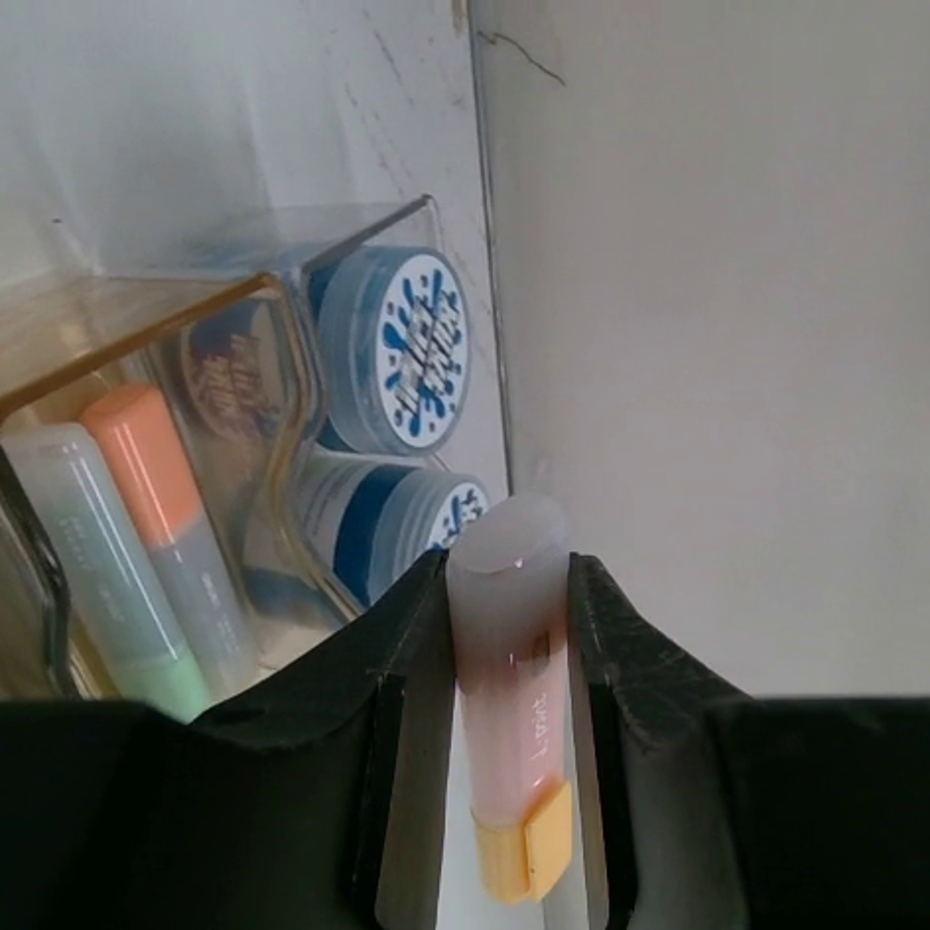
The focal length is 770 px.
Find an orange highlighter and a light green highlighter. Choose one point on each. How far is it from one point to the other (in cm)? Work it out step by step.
Orange highlighter: at (131, 424), depth ~ 20.5 cm
Light green highlighter: at (117, 592), depth ~ 21.0 cm
Gap in the image plane ~ 4.6 cm
Depth gap = 21.0 - 20.5 = 0.5 cm
Total distance = sqrt(gap in the image plane**2 + depth gap**2) = sqrt(4.6**2 + 0.5**2) = 4.6 cm
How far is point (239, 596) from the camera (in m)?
0.270
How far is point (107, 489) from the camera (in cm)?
20.0
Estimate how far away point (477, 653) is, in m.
0.137
